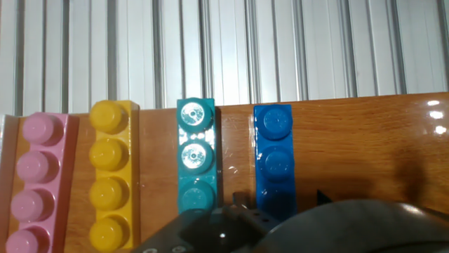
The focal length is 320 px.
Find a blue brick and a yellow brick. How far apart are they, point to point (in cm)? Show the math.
Blue brick: at (273, 119), depth: about 24.2 cm
Yellow brick: at (114, 197), depth: about 25.2 cm
Offset in the image plane: about 13.9 cm
Depth offset = 25.2 - 24.2 = 1.0 cm
Distance = sqrt(offset in the image plane^2 + depth offset^2) = sqrt(13.9^2 + 1.0^2) = 13.9 cm
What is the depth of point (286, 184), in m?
0.246
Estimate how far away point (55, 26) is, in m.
0.310
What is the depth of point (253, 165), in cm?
29.0
